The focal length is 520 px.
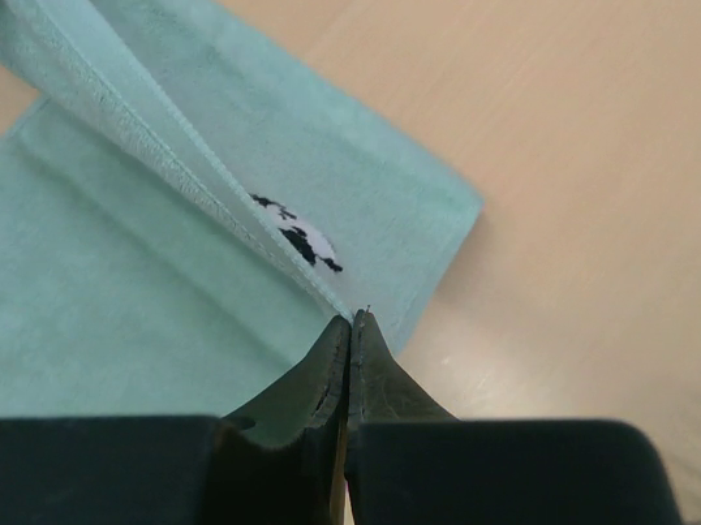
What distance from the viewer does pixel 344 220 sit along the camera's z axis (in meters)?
0.295

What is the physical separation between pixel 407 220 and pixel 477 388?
0.104 meters

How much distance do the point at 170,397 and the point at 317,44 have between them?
227 mm

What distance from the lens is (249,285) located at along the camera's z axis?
29.1cm

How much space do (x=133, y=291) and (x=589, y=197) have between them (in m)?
0.273

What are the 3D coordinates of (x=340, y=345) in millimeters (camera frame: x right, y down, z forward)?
(-2, 18, 114)

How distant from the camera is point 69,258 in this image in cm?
29.8

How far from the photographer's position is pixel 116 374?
0.944 feet

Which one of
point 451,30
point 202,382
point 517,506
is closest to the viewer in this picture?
point 517,506

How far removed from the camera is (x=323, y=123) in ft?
1.006

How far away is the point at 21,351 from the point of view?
29.1cm

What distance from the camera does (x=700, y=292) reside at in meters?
0.295

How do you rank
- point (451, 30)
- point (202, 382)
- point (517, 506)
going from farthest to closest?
1. point (451, 30)
2. point (202, 382)
3. point (517, 506)

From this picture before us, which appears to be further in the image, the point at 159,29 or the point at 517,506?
the point at 159,29

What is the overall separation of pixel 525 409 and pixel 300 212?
0.170 meters

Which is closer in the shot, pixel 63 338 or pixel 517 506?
pixel 517 506

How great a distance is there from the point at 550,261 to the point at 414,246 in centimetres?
8.2

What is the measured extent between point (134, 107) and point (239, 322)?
13.5cm

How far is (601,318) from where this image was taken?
0.964ft

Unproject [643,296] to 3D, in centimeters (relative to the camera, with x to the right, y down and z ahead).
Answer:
(17.3, 2.0, 29.5)

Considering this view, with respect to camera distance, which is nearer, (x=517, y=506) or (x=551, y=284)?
(x=517, y=506)

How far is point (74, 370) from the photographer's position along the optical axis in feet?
0.947

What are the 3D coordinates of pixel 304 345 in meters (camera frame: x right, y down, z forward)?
(-0.025, 0.046, 0.284)
